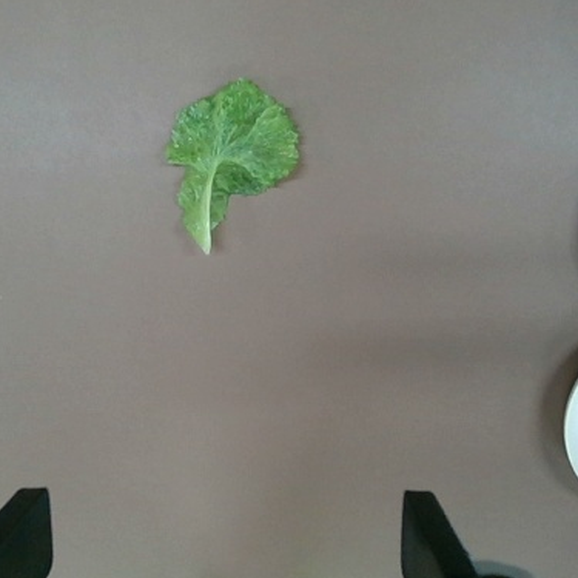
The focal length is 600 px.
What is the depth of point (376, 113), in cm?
60.4
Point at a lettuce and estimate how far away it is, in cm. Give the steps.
Pixel: (236, 139)
Edge pixels: (177, 198), (275, 102)
Size in the image = sqrt((275 - 177)^2 + (198 - 102)^2) = 137 px
True size: about 13.8 cm
Depth = focal length * true size / size in the image = 600 * 13.8 / 137 = 60.4 cm
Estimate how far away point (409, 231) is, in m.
0.628
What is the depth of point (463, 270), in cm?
63.6
